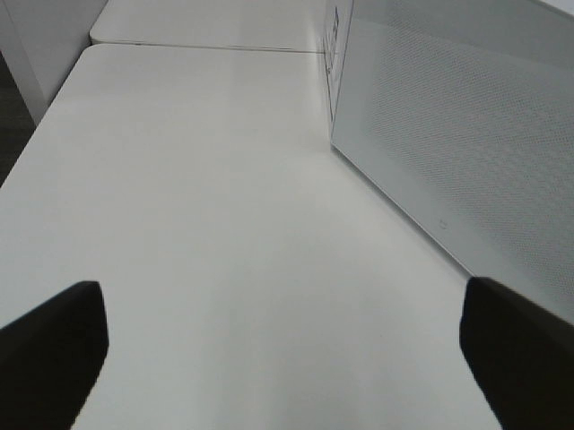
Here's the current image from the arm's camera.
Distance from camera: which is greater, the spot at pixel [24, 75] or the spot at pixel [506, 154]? spot at pixel [24, 75]
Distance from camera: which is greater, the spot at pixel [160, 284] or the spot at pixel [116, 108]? spot at pixel [116, 108]
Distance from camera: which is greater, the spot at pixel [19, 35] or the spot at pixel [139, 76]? spot at pixel [139, 76]
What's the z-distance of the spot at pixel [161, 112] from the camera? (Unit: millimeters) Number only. 537
